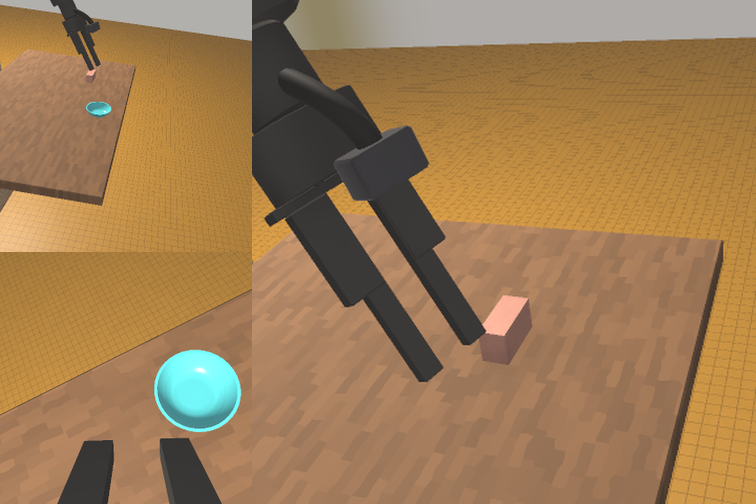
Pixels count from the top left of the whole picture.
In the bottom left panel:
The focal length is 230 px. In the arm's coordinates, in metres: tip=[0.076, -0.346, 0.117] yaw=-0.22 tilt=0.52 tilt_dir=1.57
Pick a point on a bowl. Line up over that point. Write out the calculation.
Bowl: pixel (197, 390)
Spot straight below the gripper: (153, 447)
Gap right in the picture ≈ 0.051 m
Gap up in the picture ≈ 0.056 m
Picture right, in the arm's axes = (cos(yaw), sin(yaw)) = (cos(-0.22), sin(-0.22)) = (0.976, -0.218)
Picture up, in the arm's axes = (-sin(yaw), cos(yaw)) = (0.218, 0.976)
Move = gap right × picture right + gap up × picture up = 0.051 × (0.976, -0.218) + 0.056 × (0.218, 0.976) = (0.062, 0.044) m
Target = tip + move = (0.076, -0.346) + (0.062, 0.044) = (0.138, -0.302) m
Length of the move = √(0.062² + 0.044²) = 0.076 m
Already lined up (within 0.02 m)? 0.076 ≥ 0.02, so no
